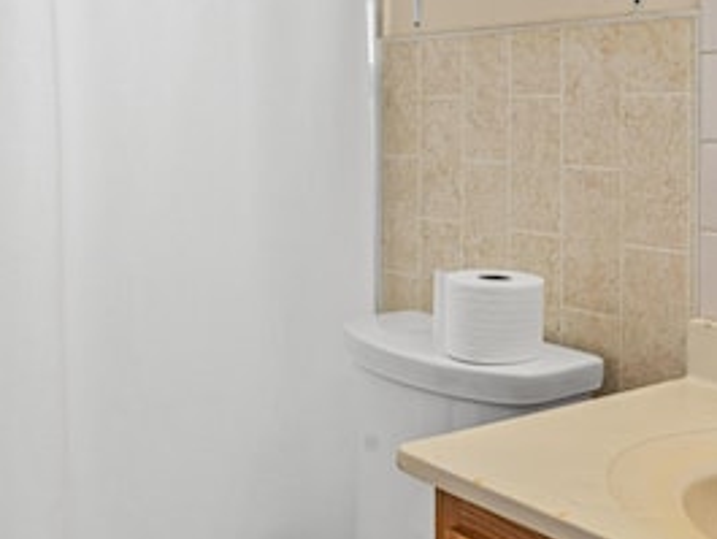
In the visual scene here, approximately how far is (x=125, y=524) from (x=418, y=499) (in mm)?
476

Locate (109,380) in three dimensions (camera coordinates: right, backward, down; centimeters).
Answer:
(-36, -167, 16)

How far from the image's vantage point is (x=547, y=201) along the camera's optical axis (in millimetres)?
1510

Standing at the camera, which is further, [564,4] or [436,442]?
[564,4]

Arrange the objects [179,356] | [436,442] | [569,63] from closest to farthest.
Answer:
[436,442] < [569,63] < [179,356]

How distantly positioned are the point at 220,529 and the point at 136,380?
28 centimetres

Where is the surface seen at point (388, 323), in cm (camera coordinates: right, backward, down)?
(5, -163, 8)

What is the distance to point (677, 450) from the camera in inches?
41.1

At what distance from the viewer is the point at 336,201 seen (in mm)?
1826

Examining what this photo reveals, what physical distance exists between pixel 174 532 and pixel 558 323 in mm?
684

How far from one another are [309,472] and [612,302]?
662 mm

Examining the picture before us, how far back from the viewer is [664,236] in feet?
4.40

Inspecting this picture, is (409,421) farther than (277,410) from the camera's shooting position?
No

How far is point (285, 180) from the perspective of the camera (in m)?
1.78

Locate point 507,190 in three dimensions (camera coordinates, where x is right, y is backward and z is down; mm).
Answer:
(221, -1578, -116)

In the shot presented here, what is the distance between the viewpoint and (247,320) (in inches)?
69.4

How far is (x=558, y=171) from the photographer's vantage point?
1.49 m

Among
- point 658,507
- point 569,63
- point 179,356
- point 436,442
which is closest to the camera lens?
point 658,507

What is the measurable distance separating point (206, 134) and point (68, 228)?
0.81ft

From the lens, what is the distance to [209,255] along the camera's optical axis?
172 cm

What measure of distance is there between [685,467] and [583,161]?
55 centimetres

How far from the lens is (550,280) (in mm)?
1515

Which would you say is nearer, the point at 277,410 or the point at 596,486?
the point at 596,486
